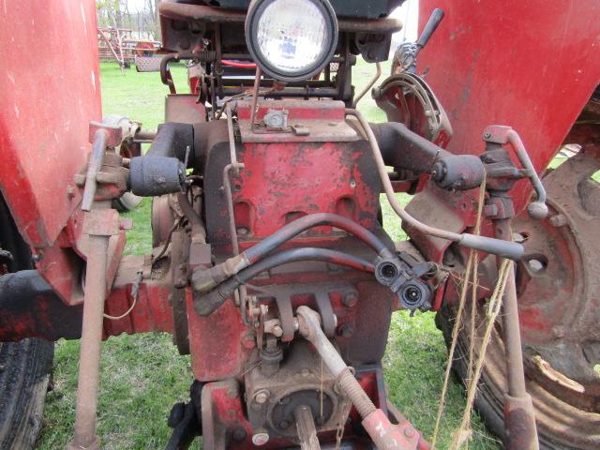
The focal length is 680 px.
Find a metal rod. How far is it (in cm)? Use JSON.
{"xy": [423, 227], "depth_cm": 115.4}
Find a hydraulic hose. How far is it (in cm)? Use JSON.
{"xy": [277, 241], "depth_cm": 116.4}
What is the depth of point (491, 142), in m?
1.226
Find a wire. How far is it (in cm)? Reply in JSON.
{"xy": [133, 294], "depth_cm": 136.6}
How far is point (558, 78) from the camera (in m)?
1.302
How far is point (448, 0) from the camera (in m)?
1.620
